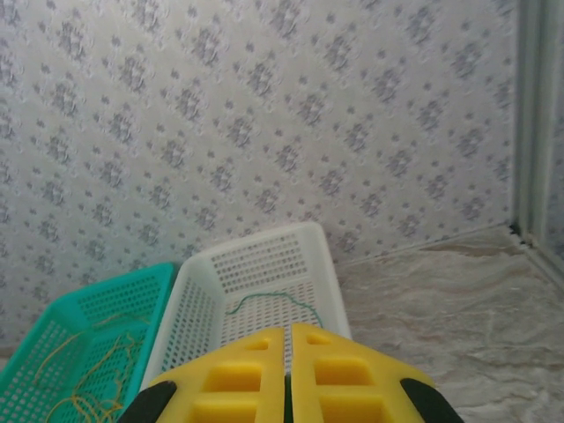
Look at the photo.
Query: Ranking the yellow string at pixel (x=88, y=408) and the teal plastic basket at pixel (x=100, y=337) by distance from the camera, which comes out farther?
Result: The teal plastic basket
